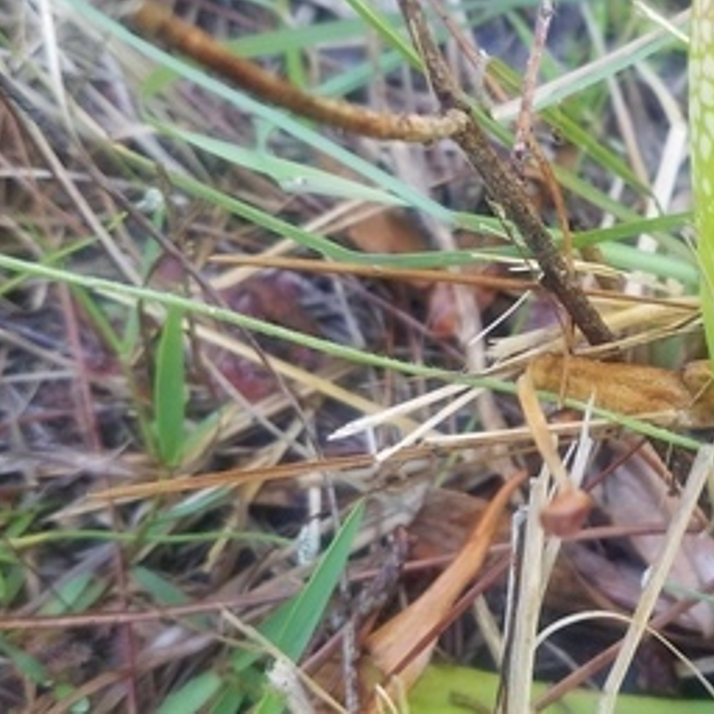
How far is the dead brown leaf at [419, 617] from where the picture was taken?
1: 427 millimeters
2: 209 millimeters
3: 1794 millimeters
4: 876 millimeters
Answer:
1
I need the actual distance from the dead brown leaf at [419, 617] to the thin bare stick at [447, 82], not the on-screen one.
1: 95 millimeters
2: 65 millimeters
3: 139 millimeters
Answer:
3
